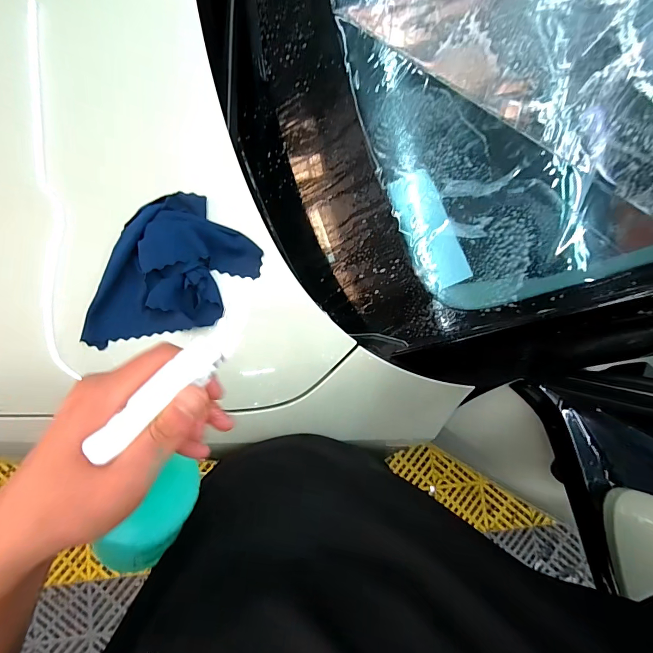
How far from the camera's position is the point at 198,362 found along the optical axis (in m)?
0.20

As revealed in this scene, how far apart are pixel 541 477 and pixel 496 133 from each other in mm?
512

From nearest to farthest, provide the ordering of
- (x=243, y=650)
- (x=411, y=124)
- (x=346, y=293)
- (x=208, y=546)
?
1. (x=243, y=650)
2. (x=208, y=546)
3. (x=411, y=124)
4. (x=346, y=293)

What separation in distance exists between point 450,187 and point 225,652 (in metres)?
0.44

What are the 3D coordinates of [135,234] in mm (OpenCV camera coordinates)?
(-229, -110, 423)

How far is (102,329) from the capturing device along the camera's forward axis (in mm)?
420

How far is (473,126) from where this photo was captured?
390mm

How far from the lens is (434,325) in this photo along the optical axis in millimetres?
433

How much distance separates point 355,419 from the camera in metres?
0.49

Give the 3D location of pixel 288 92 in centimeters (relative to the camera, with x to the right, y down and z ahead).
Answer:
(-5.3, -30.7, 48.7)

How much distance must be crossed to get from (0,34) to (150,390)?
6.781 feet

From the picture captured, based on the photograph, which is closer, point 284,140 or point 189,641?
point 189,641

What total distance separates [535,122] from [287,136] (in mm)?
283

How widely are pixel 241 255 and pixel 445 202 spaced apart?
23.9 cm

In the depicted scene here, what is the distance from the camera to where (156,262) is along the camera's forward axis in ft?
1.36

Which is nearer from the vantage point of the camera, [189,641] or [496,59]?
[189,641]

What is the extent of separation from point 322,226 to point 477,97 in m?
0.21

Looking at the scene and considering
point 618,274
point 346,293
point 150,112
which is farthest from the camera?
point 150,112

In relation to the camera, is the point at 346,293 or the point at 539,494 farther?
the point at 539,494

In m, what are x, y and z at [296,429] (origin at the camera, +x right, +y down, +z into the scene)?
(-0.041, 0.131, 0.461)

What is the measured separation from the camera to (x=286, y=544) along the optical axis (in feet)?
0.99

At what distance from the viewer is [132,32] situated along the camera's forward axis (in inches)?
67.50

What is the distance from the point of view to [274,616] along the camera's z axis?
0.742ft
